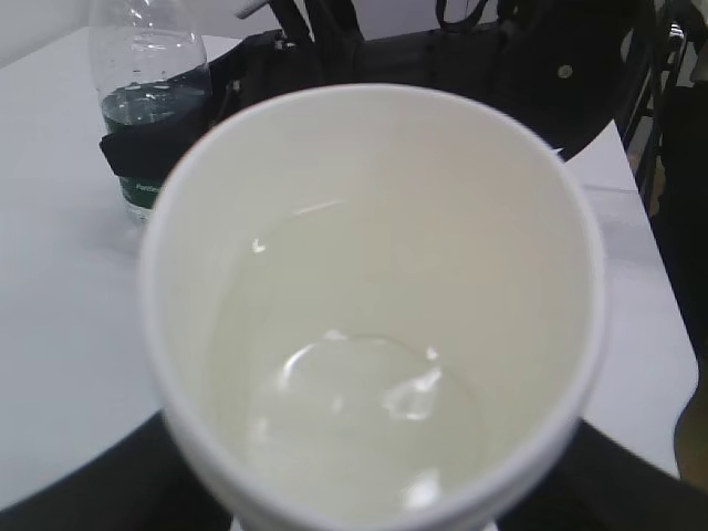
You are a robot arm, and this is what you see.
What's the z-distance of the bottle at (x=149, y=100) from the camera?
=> ~26.6 cm
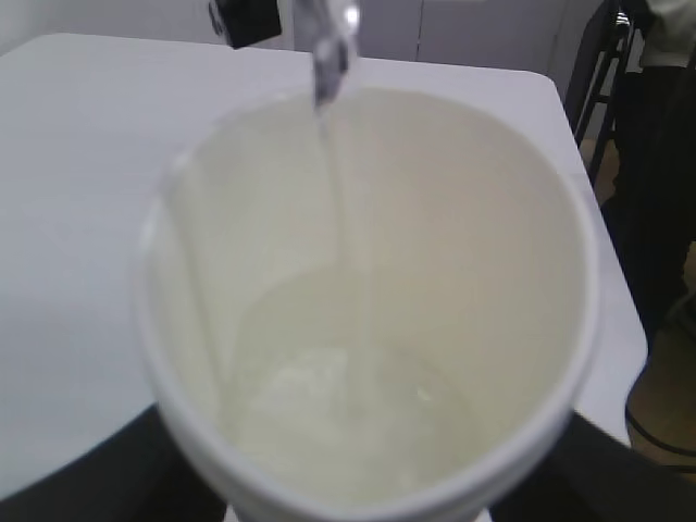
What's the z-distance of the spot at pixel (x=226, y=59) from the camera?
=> ~58.7 cm
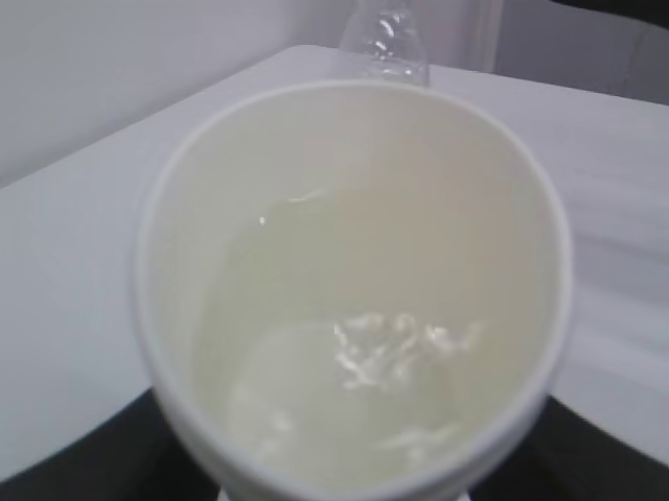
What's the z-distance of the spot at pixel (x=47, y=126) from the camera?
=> ~44.5 cm
